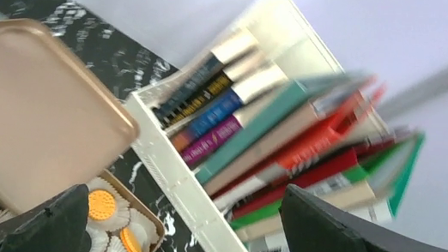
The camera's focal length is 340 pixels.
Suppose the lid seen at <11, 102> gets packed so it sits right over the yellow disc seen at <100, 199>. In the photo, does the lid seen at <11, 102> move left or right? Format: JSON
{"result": "right"}
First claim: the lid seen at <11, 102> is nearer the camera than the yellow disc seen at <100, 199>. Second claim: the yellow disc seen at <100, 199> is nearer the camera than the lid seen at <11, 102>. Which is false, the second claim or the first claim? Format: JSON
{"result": "the second claim"}
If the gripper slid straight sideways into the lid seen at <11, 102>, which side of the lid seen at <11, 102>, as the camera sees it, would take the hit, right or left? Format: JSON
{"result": "right"}
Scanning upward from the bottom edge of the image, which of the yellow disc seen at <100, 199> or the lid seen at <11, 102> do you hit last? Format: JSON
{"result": "the lid"}
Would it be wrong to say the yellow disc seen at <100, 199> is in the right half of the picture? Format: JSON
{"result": "yes"}
